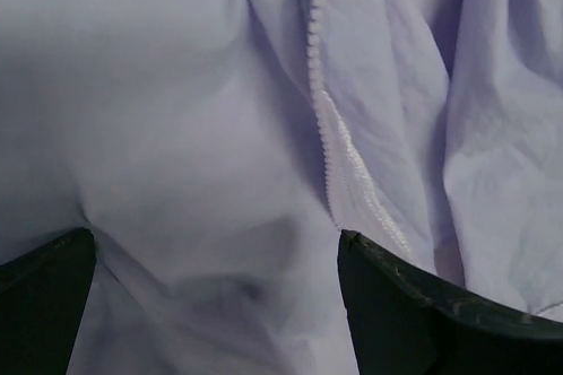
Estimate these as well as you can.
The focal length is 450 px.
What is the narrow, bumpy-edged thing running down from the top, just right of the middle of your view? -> It looks like a white zipper or a bumpy trim.
How far does the TCP still need to travel forward to reach the level of the zipper @ x=329, y=140? No need to be exact. -> around 34 mm
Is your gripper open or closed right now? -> My gripper is open.
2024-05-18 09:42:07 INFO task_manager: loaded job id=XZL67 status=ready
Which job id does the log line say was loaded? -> The loaded job id is XZL67.
The zipper @ x=329, y=140, left or right of the fingertips, and how much? No need to be exact. -> right 42 mm
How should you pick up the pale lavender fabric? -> Pinch a raised fold and lift gently.
